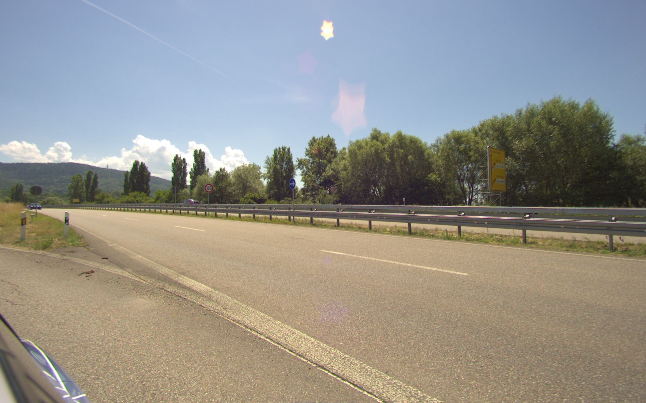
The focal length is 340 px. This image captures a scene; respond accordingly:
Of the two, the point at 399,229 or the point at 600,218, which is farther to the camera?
the point at 399,229

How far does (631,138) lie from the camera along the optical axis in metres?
28.3

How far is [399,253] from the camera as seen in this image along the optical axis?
26.8 ft

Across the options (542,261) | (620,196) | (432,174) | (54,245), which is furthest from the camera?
(432,174)

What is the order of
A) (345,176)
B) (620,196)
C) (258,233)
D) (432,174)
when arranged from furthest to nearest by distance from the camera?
1. (345,176)
2. (432,174)
3. (620,196)
4. (258,233)

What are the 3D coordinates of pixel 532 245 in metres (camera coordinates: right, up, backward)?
(5.76, -1.18, -9.01)

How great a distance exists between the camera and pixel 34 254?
30.4 ft

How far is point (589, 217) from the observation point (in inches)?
356

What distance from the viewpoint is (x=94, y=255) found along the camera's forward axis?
8900mm

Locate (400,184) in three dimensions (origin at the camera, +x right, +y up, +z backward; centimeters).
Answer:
(968, 187, -3950)

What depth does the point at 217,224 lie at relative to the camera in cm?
1950

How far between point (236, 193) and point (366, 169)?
131 ft

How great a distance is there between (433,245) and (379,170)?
2827 centimetres

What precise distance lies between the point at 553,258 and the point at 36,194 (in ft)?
110

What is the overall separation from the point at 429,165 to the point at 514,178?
12274 millimetres

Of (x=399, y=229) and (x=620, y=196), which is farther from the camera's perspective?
(x=620, y=196)

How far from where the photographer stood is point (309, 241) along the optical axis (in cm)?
1080

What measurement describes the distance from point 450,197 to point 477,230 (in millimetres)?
21318

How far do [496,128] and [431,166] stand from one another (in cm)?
1027

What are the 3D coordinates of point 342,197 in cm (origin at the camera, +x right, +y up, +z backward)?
(311, 38, -4257)

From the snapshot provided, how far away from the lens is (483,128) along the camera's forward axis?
32.0 metres

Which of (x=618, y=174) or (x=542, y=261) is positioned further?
(x=618, y=174)

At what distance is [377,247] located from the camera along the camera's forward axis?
30.1 feet
